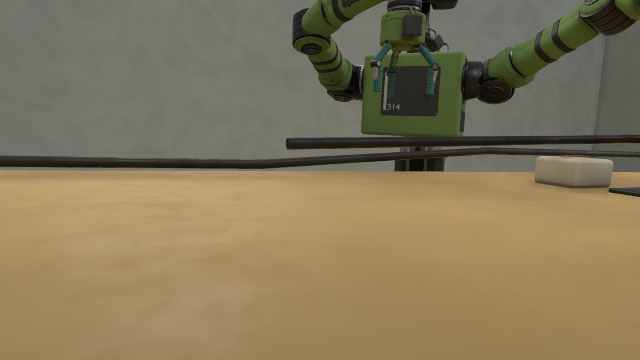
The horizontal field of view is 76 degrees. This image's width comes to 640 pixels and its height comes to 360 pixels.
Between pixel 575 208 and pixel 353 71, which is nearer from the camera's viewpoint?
pixel 575 208

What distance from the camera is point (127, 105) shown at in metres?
5.06

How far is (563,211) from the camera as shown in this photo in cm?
46.0

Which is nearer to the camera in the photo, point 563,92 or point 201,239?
point 201,239

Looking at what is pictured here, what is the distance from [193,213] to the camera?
0.37 meters

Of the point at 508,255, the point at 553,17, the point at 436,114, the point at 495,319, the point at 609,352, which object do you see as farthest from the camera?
the point at 553,17

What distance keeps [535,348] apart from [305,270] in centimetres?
11.8

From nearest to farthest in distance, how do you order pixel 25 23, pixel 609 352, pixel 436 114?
pixel 609 352 → pixel 436 114 → pixel 25 23

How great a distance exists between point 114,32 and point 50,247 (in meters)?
5.51

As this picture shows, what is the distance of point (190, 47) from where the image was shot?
524.3 cm

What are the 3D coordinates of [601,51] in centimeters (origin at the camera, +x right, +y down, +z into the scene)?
(550.1, -251.1, 796.8)

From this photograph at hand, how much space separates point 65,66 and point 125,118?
849 millimetres

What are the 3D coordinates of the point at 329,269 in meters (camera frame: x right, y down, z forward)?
(0.005, 0.051, 0.234)

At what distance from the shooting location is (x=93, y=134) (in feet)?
16.30

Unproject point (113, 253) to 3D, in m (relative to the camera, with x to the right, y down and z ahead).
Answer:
(-0.125, 0.044, 0.247)

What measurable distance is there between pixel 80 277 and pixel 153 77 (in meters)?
5.47

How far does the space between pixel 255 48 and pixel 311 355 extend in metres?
5.78

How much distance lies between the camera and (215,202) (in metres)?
0.43

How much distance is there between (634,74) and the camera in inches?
294.66

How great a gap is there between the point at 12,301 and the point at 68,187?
1.146 feet

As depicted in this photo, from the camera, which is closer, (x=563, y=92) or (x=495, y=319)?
(x=495, y=319)

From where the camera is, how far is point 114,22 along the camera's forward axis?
4.90 m

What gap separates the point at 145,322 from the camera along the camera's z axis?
0.534ft
